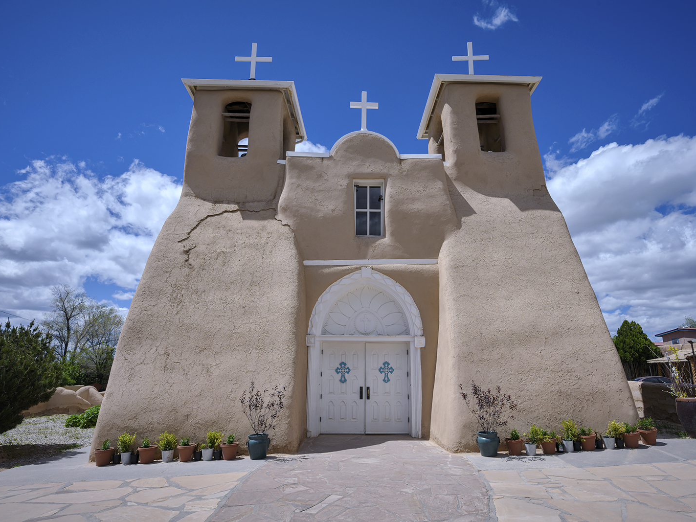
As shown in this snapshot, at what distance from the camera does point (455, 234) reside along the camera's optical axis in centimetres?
1022

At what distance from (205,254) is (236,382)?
3.02m

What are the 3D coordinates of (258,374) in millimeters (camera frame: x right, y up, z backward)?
(-1782, -2243, -8794)

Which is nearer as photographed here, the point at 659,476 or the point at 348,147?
the point at 659,476

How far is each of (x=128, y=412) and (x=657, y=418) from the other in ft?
40.4

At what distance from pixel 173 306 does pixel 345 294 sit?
150 inches

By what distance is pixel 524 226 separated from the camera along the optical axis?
10299 millimetres

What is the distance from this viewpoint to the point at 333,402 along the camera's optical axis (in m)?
10.2

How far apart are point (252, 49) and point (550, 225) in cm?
916

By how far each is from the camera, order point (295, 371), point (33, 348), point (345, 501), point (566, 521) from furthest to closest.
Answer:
point (33, 348) > point (295, 371) > point (345, 501) > point (566, 521)

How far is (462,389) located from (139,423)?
247 inches

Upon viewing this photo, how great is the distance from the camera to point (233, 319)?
928cm

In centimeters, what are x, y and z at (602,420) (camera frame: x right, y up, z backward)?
(492, -308, -830)

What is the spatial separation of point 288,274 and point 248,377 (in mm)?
2303

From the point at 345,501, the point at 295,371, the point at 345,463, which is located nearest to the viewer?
the point at 345,501

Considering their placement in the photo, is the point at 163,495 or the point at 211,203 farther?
the point at 211,203

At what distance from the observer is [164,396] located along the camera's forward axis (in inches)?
343

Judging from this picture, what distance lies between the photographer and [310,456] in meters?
8.04

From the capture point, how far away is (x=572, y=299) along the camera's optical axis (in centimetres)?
933

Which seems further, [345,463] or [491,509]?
[345,463]

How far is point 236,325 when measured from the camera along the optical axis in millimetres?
9218

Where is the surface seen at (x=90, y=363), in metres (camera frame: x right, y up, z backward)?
(-15.72, -6.25, -27.44)

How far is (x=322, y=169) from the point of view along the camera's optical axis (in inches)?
434
